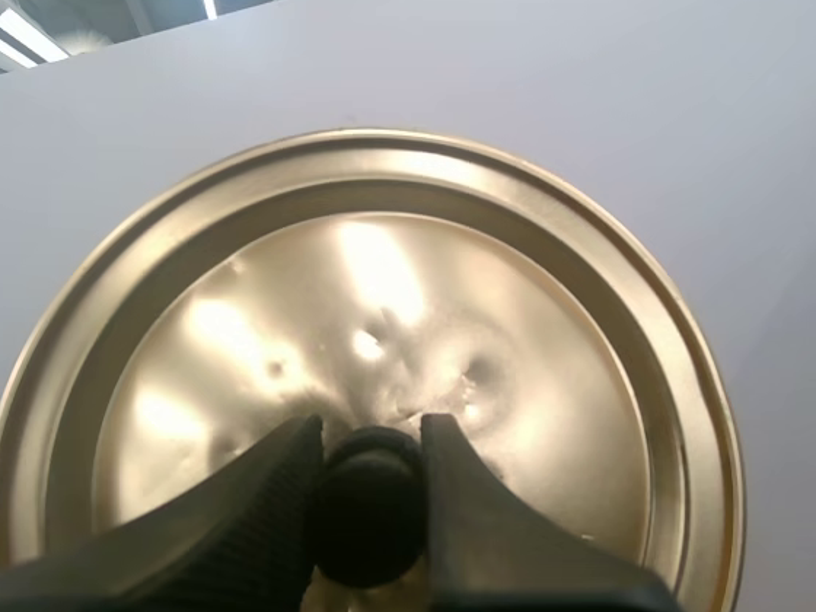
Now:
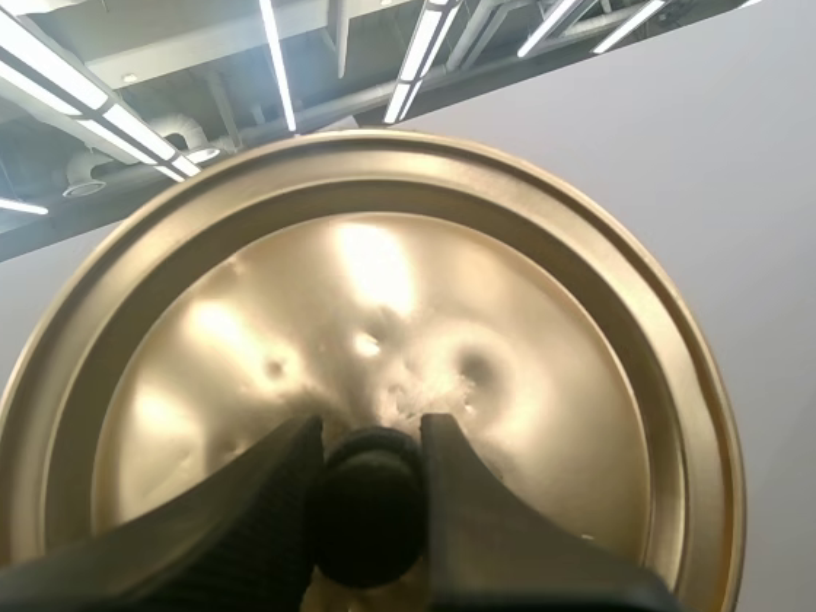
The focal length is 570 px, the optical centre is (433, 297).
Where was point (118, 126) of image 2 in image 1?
[13, 35]
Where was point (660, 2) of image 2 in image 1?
out of view
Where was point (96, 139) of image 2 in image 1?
out of view
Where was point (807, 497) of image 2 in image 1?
[750, 436]
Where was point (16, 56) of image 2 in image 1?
out of view
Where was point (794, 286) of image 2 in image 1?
[754, 214]
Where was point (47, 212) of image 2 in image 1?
out of view
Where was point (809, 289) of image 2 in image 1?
[768, 218]
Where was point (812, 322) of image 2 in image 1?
[768, 254]
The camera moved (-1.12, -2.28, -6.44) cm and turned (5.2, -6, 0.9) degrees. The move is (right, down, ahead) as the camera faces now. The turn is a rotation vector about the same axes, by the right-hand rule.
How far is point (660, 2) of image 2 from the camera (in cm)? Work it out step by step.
In image 1: out of view, so can't triangulate
Estimated depth ≈ 326.7 cm
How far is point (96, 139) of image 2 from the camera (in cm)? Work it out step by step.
In image 1: out of view, so can't triangulate
Estimated depth ≈ 267.4 cm
